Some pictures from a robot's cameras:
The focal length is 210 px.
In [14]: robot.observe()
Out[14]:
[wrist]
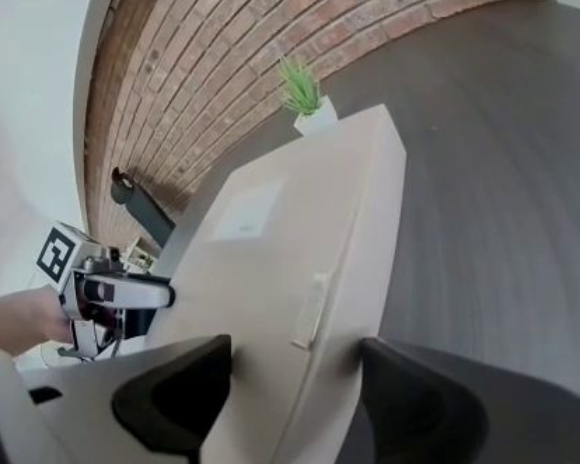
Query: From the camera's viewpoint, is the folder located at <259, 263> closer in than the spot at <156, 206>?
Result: yep
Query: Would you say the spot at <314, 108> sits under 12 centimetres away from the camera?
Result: nope
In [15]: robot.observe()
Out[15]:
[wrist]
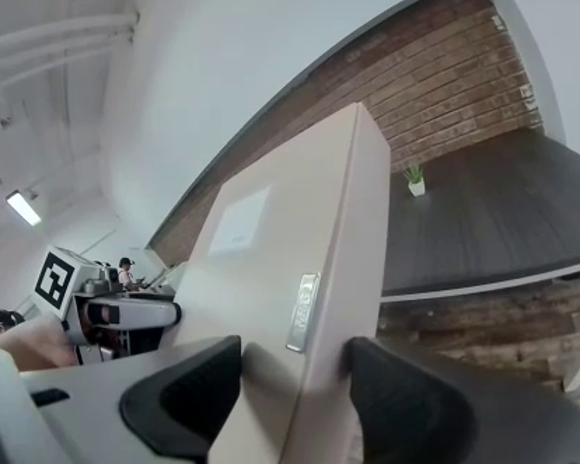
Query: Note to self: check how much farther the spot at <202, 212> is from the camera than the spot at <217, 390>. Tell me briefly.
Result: 214.9 centimetres farther.
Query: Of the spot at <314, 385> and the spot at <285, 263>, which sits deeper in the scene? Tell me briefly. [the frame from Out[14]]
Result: It's the spot at <285, 263>.
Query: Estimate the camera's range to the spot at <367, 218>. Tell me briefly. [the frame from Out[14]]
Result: The camera is 10.5 centimetres from the spot at <367, 218>.
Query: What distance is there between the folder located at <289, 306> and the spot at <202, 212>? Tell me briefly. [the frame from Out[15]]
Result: Approximately 234.4 centimetres.
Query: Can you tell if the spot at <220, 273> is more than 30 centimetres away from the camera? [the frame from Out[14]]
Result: nope
